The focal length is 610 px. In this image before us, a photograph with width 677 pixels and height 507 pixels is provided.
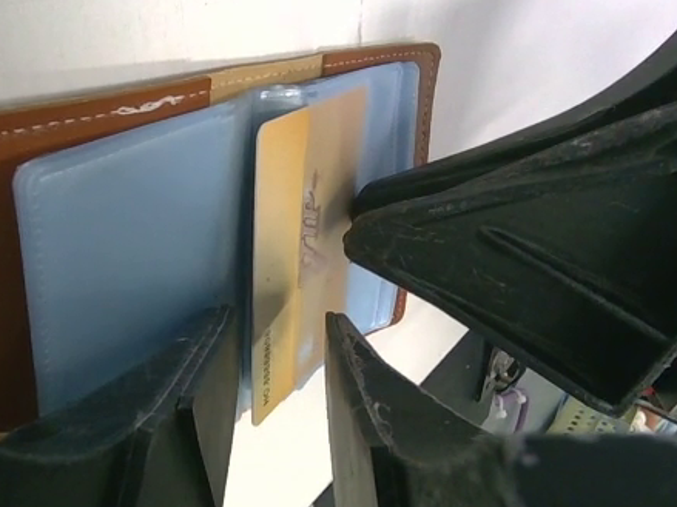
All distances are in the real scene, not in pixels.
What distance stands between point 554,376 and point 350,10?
0.109 metres

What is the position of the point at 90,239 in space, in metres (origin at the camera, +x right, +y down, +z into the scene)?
(-0.044, -0.002, 0.104)

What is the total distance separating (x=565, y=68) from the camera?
0.329 metres

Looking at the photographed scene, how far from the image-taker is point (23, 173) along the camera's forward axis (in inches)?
3.52

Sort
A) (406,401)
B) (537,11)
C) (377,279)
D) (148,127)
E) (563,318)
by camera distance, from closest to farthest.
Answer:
(406,401) < (148,127) < (563,318) < (377,279) < (537,11)

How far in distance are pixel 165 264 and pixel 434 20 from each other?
0.126 m

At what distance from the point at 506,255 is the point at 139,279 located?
0.298 ft

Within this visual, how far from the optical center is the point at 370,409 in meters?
0.085

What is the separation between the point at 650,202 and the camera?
144mm

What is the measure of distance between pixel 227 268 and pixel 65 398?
0.048 metres

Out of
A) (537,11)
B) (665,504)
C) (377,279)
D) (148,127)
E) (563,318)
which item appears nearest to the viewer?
(665,504)

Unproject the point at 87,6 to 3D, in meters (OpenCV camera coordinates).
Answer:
(-0.043, -0.042, 0.099)

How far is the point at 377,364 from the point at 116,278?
0.169ft

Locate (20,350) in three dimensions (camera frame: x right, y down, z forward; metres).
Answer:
(-0.056, 0.017, 0.103)

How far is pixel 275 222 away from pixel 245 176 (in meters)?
0.015

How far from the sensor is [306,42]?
5.87 inches

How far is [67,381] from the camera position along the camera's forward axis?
0.109 meters

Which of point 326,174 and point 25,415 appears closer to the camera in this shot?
point 25,415

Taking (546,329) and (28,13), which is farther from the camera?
(546,329)

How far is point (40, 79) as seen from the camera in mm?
97

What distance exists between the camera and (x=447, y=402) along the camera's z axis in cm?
38.0

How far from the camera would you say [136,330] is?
122mm

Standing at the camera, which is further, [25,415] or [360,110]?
[360,110]
